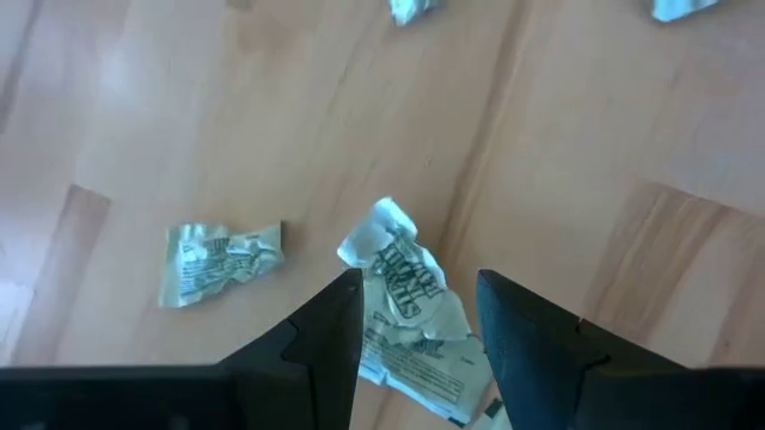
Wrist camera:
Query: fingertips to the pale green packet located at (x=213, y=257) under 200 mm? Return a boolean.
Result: True
